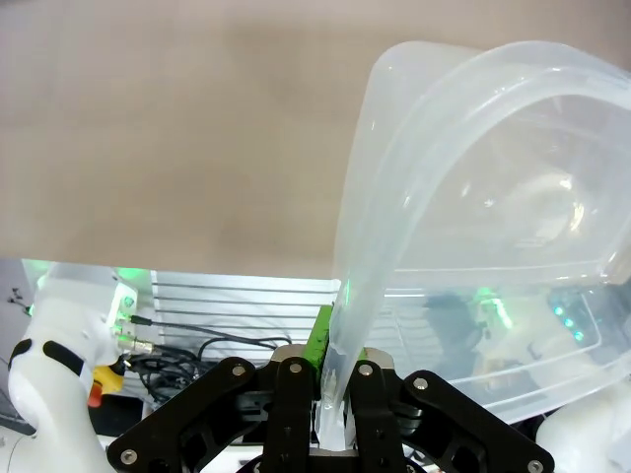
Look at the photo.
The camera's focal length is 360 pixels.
The depth of the point at x=276, y=391 is 9.7 cm.
In camera coordinates, the point at x=46, y=446 has a depth of 24.7 cm.
The segment joining the point at x=370, y=77 and the point at x=46, y=446 has a length of 47.5 cm.
The z-distance from the camera to the point at x=333, y=456 is 7.8 cm.
The distance between the lens and the point at x=560, y=426 is 41.9 cm.
